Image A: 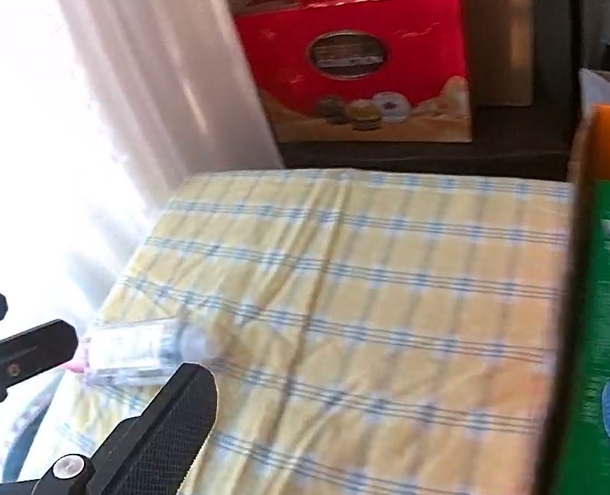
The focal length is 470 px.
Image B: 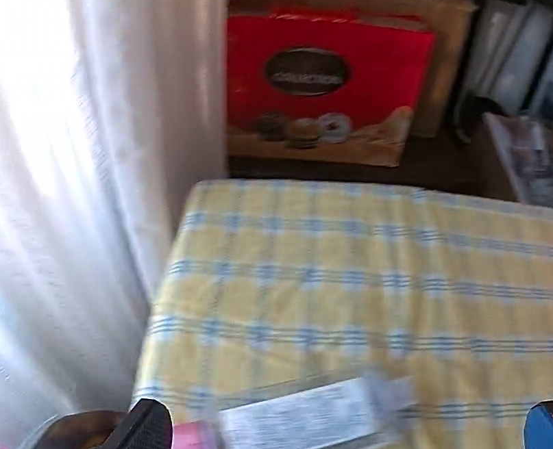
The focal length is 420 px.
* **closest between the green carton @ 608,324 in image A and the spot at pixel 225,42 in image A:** green carton @ 608,324 in image A
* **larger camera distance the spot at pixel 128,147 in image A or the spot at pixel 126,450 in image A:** spot at pixel 128,147 in image A
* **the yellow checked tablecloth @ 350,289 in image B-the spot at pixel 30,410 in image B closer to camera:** yellow checked tablecloth @ 350,289 in image B
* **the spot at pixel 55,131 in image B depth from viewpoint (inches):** 10.3
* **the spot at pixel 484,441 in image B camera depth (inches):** 7.7
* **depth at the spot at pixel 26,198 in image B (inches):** 11.0
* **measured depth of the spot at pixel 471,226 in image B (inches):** 12.6
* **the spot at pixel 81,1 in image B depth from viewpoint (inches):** 8.0
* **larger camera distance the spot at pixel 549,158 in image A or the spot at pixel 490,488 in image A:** spot at pixel 549,158 in image A
